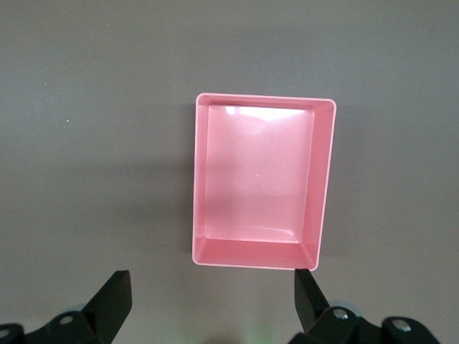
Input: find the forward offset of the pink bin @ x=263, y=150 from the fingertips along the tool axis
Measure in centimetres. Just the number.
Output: 43.3
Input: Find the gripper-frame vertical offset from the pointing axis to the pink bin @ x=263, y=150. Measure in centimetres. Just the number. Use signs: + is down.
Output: -5.9
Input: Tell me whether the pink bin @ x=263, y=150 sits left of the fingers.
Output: No
